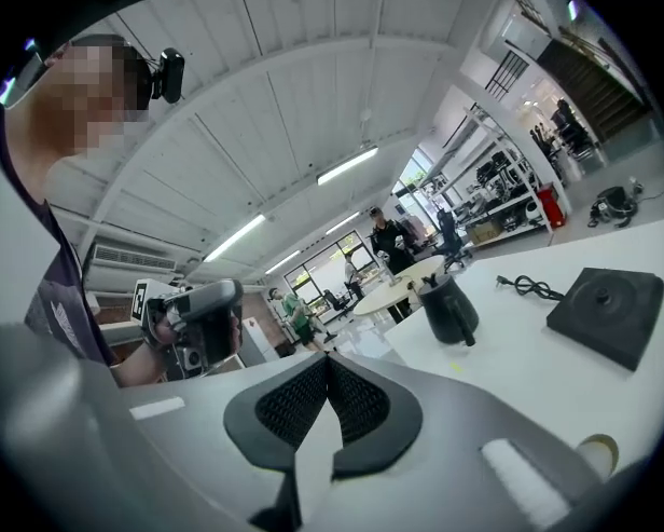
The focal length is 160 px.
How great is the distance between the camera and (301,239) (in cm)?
438.5

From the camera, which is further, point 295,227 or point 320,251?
point 320,251

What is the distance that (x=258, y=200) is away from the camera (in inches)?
94.57

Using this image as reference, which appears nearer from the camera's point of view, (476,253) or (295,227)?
(476,253)

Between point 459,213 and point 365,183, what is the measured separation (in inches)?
95.55

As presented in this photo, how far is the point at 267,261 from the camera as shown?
14.282ft

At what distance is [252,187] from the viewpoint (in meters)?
2.089

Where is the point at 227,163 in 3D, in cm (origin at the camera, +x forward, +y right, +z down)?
(152.2, -119.3, -119.4)

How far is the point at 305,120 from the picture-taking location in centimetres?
159.9

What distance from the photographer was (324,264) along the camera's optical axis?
5.283m

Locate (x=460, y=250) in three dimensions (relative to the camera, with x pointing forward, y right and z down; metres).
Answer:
(3.116, 2.869, -0.349)

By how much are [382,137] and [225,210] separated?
3.078 meters

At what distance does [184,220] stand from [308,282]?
3.889m

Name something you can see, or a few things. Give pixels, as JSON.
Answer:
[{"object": "kettle", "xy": [447, 308]}]

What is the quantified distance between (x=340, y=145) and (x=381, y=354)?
3.229 metres

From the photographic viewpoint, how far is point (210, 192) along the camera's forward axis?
1692 millimetres

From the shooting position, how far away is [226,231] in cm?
254.1

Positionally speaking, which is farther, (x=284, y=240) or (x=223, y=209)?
(x=284, y=240)
